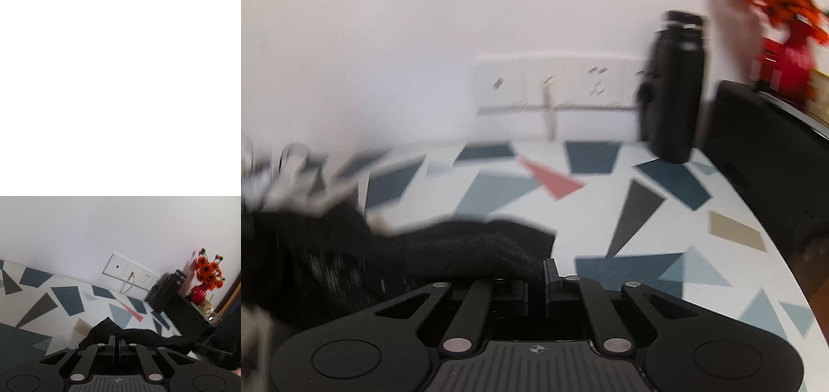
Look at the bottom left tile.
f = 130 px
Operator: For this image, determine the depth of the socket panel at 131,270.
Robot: 58.2 centimetres
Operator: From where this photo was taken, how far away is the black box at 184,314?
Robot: 64.9 centimetres
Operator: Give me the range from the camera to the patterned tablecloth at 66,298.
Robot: 37.1 centimetres
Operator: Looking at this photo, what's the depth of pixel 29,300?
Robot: 27.8 centimetres
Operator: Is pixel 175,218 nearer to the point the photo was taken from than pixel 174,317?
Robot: yep
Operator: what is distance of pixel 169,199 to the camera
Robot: 44.6 centimetres
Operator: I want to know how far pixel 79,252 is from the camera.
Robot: 45.2 centimetres
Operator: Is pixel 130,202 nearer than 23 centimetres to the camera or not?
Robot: nope
